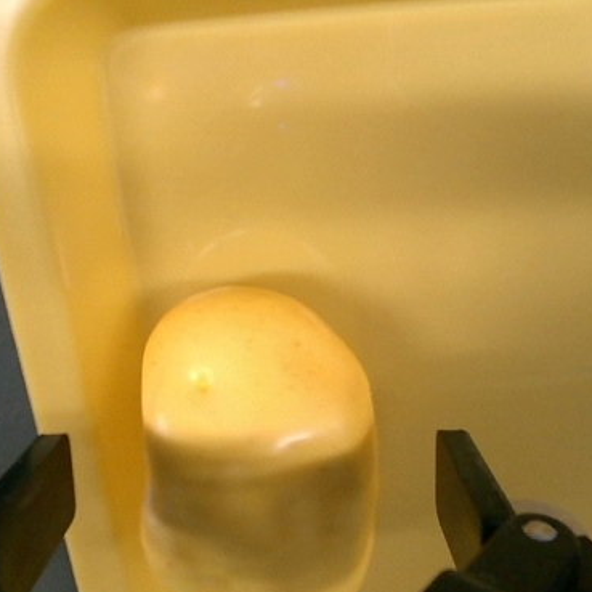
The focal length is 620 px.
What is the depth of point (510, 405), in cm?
19.4
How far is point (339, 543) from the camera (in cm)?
15.3
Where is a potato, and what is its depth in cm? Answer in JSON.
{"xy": [254, 466], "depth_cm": 14.4}
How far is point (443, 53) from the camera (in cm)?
16.4
